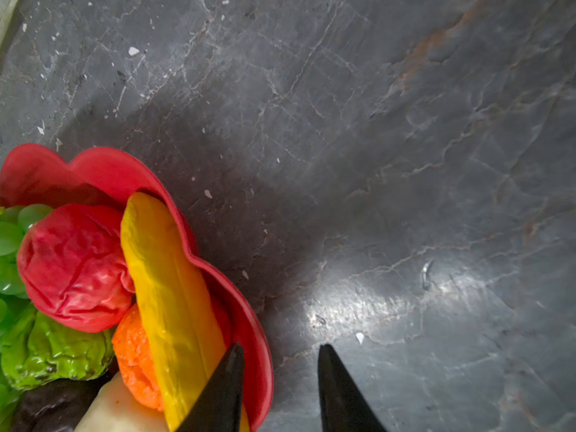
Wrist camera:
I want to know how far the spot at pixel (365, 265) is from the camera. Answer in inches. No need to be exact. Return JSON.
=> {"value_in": 5}
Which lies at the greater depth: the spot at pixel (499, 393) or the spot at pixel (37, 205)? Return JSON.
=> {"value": "spot at pixel (37, 205)"}
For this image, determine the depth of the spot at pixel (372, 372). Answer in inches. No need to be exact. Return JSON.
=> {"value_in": 6}
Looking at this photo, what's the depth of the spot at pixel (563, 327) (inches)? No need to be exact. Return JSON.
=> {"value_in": 4}
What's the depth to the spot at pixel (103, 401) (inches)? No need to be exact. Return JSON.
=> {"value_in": 6}
